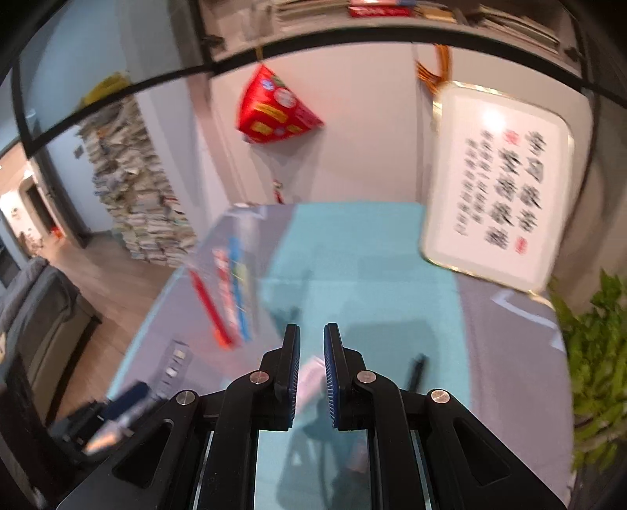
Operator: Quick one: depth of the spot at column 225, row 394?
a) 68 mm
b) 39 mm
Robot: a
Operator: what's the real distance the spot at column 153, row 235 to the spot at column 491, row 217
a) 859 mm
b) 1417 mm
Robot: b
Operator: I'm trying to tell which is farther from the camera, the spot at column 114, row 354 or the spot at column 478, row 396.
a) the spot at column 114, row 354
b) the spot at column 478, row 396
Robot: a
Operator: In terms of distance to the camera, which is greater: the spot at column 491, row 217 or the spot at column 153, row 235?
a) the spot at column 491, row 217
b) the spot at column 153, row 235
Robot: b
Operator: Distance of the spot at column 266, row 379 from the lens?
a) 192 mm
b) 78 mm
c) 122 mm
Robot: b
